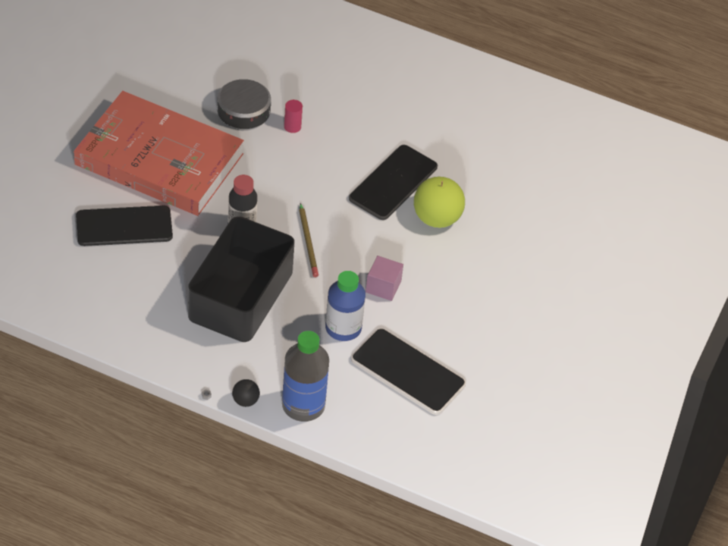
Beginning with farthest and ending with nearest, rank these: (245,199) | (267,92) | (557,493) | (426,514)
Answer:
1. (426,514)
2. (267,92)
3. (245,199)
4. (557,493)

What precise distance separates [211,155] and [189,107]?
142 millimetres

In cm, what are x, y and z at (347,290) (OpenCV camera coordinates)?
(-2.3, 2.6, 316.3)

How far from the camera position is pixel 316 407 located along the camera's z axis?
3119 mm

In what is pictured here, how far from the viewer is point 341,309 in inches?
125.12

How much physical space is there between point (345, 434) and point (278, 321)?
22.2 centimetres

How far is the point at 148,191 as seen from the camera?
3382mm

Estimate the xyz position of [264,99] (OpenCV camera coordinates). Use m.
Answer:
(-0.158, -0.274, 3.487)

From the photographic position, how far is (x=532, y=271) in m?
3.343

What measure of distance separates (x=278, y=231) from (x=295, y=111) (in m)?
0.270

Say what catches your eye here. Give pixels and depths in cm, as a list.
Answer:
- phone (393, 182): 342.9 cm
- ball (246, 393): 311.7 cm

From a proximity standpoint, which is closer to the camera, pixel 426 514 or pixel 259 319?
pixel 259 319

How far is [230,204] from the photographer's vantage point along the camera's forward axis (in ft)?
10.829

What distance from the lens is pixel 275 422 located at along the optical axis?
313.2 cm

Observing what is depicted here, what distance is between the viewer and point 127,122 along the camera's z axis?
344.1 cm

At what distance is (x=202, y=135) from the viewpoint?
343.4cm

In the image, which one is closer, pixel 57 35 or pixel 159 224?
pixel 159 224

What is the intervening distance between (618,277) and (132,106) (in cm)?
80.6
